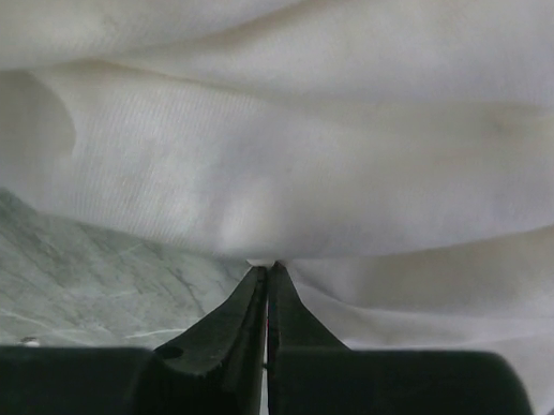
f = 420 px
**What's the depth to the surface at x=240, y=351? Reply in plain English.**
The surface at x=240, y=351 has a depth from the camera of 3 in.

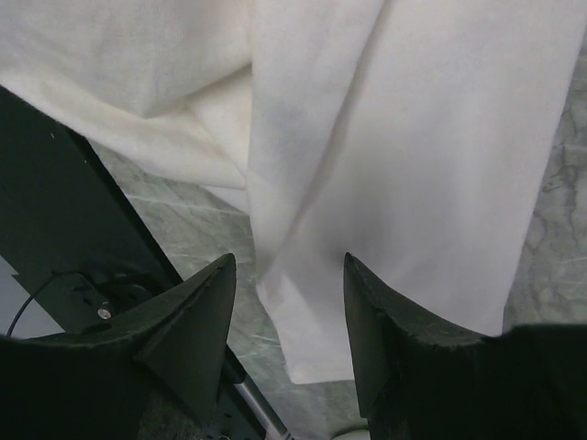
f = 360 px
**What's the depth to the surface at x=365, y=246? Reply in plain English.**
The surface at x=365, y=246 has a depth from the camera of 6 in.

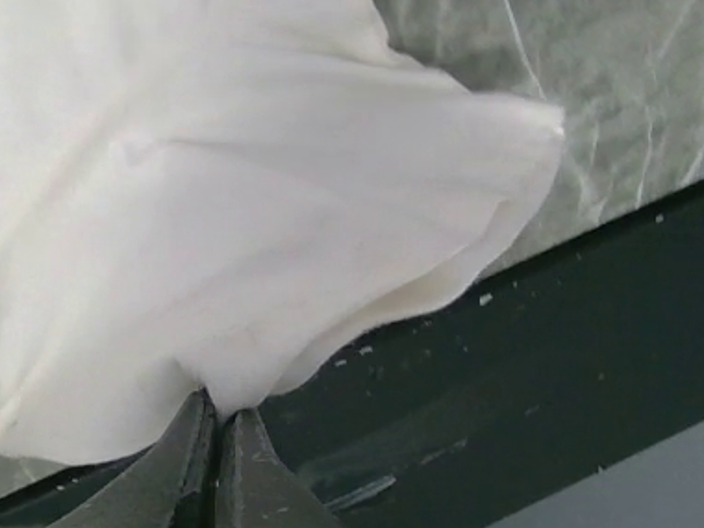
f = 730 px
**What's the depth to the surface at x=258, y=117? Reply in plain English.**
The surface at x=258, y=117 has a depth from the camera of 9 in.

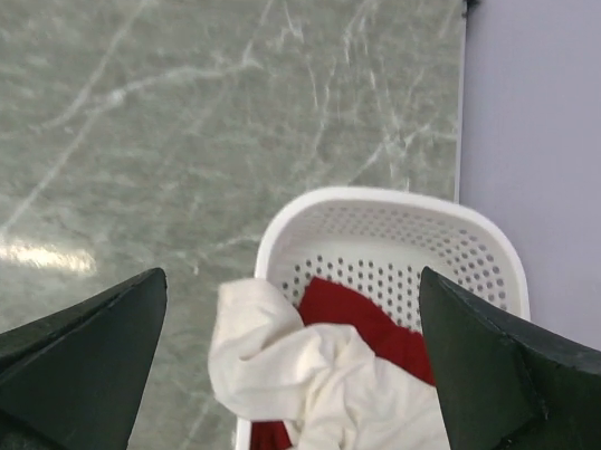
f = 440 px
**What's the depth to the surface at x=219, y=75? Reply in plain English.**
The surface at x=219, y=75 has a depth from the camera of 18 in.

